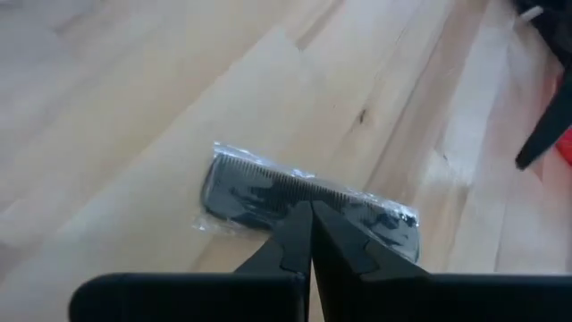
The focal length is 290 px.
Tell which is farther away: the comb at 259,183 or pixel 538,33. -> pixel 538,33
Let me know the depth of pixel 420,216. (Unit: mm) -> about 177 mm
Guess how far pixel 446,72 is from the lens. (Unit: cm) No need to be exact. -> about 23 cm
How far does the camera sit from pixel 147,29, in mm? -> about 123 mm
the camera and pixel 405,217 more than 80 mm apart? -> yes
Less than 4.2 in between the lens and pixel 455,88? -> no
